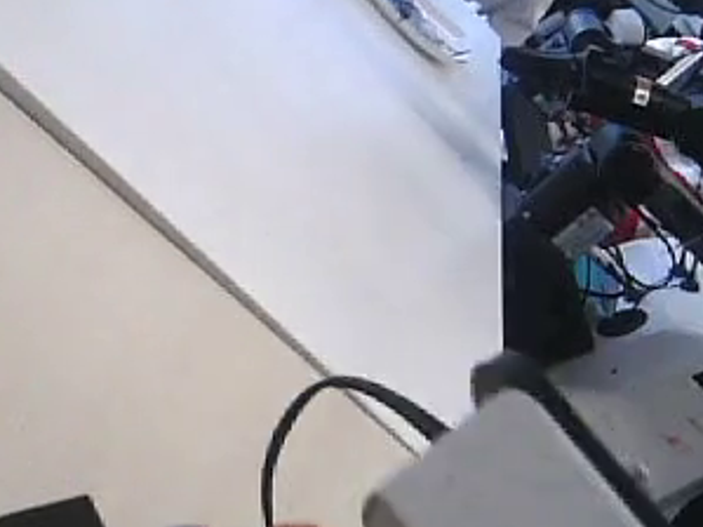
Find the depth of the point at x=349, y=76. I need it in metres. Round it. Reply in plain English.
That's 1.11 m.
Need depth of the point at x=452, y=158 from the camera. I need it in metres. Round it. Reply in plain English.
Close to 1.17 m.
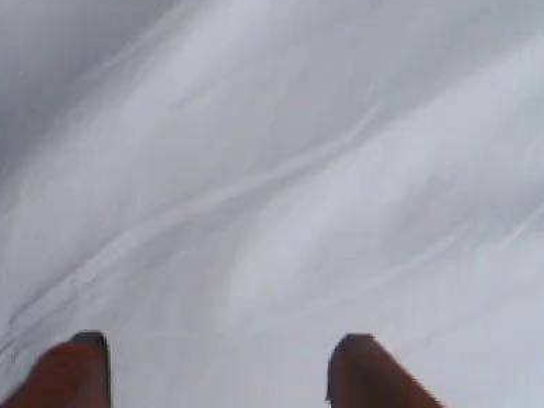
Find the depth of the point at x=226, y=199. I need it in metres. Round it. Reply in plain English.
That's 0.81 m.
Need depth of the point at x=163, y=373 from the camera. I need it in metres. Round it. Reply in plain English.
Close to 0.80 m.
